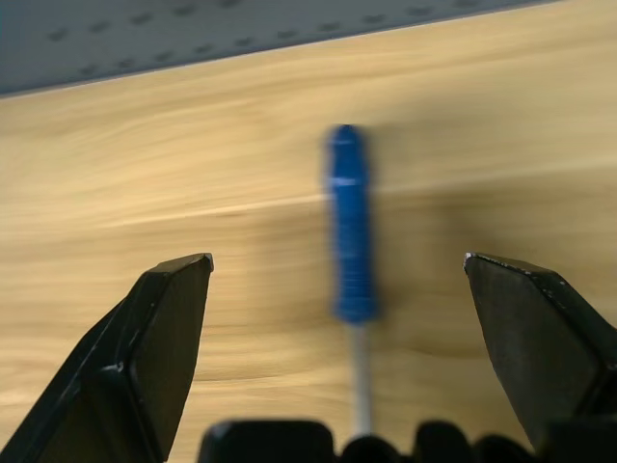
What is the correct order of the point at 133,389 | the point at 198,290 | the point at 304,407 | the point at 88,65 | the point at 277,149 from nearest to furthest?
the point at 133,389
the point at 198,290
the point at 304,407
the point at 277,149
the point at 88,65

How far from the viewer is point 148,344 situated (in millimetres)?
66

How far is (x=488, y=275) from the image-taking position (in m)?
0.09

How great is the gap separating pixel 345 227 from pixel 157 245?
0.10m

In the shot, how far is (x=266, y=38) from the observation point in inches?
8.39

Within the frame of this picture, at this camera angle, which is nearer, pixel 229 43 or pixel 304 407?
pixel 304 407

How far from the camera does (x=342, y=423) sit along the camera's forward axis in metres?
0.14

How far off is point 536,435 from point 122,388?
76 mm

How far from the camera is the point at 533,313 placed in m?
0.07

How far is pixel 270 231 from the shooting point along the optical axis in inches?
6.87

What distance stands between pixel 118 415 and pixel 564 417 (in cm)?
7.7

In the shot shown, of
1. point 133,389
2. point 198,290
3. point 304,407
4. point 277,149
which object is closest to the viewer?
point 133,389

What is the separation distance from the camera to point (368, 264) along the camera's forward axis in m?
0.15

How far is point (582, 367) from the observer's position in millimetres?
63

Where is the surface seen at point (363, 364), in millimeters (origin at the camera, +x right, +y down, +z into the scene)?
(21, 49, 143)

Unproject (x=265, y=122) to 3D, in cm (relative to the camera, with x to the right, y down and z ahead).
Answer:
(-2.2, -5.9, 20.1)

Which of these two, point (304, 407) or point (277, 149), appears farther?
point (277, 149)

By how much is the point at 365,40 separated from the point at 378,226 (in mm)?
112

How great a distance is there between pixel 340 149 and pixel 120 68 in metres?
0.17

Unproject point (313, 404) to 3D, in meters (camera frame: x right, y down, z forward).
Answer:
(0.002, 0.065, 0.144)

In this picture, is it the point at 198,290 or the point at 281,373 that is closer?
the point at 198,290

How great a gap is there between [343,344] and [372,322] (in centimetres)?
1.4

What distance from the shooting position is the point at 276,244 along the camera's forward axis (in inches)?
6.74
